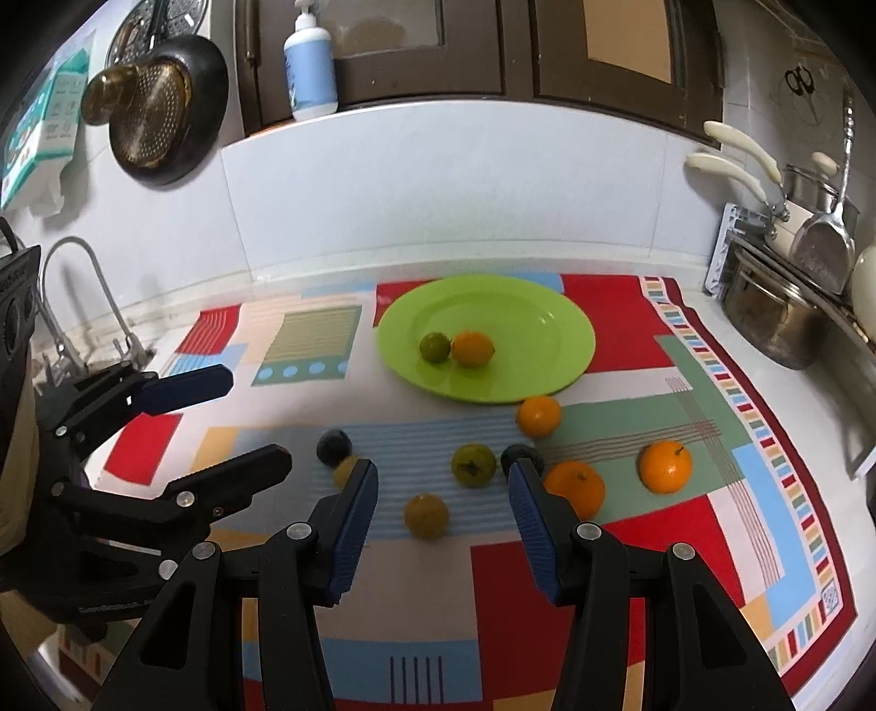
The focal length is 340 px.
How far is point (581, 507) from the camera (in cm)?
17.8
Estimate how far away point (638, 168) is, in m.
0.331
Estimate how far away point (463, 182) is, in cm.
35.7
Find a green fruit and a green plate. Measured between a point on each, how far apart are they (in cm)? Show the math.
Green fruit: at (434, 346), depth: about 30.1 cm
Green plate: at (548, 307), depth: about 36.4 cm
Offset across the image: about 13.7 cm
Depth offset = 36.4 - 30.1 = 6.3 cm
Straight-line distance = sqrt(offset across the image^2 + depth offset^2) = sqrt(13.7^2 + 6.3^2) = 15.1 cm
